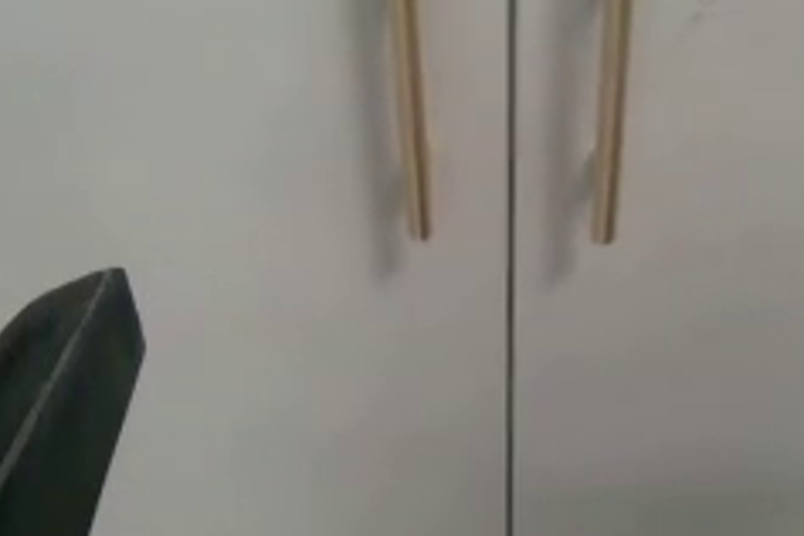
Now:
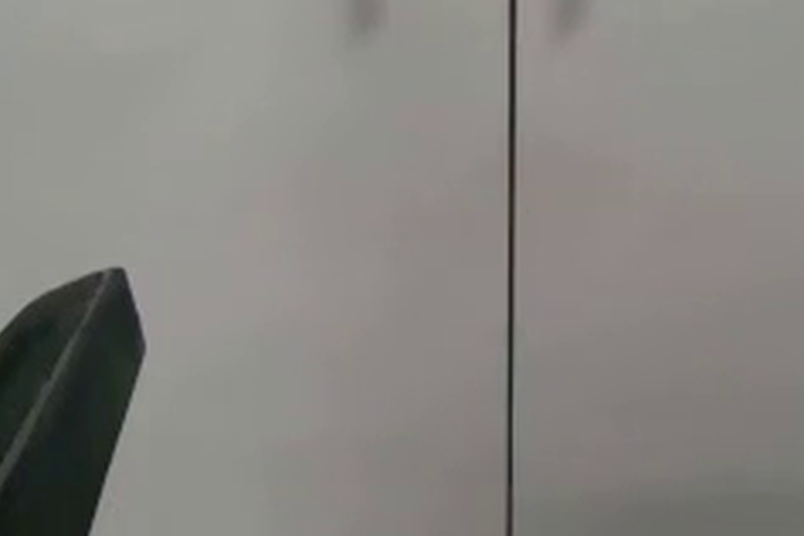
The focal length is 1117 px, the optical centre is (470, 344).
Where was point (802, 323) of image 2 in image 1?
[764, 492]
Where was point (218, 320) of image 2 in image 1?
[256, 486]
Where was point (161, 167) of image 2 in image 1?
[210, 373]
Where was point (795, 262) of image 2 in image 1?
[756, 446]
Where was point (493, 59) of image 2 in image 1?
[495, 299]
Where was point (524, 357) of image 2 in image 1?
[521, 517]
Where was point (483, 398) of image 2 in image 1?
out of view
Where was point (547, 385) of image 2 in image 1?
out of view
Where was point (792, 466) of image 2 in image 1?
out of view
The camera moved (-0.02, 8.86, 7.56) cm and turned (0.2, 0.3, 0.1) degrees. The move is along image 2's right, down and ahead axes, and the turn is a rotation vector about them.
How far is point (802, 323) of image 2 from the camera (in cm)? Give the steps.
In image 1: (764, 492)
Lens distortion: small
With the camera's turn undone = (764, 492) rotated by (-0.2, -0.3, -0.1) degrees = (758, 495)
Parallax in y = 495 - 323 = 172 px
Pixels from centre = 495 - 344 = 151 px
Depth = (focal length * move down - pixels from centre * move ahead) / parallax = (1117 * 8.86 - 151 * 7.56) / 172 = (9896.62 - 1141.56) / 172 = 8755.06 / 172 = 50.9 cm
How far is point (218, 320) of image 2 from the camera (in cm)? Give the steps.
In image 1: (256, 486)
Lens distortion: small
With the camera's turn undone = (256, 486) rotated by (-0.2, -0.3, -0.1) degrees = (250, 490)
Parallax in y = 490 - 320 = 170 px
Pixels from centre = 490 - 344 = 146 px
Depth = (focal length * move down - pixels from centre * move ahead) / parallax = (1117 * 8.86 - 146 * 7.56) / 170 = (9896.62 - 1103.76) / 170 = 8792.86 / 170 = 51.7 cm
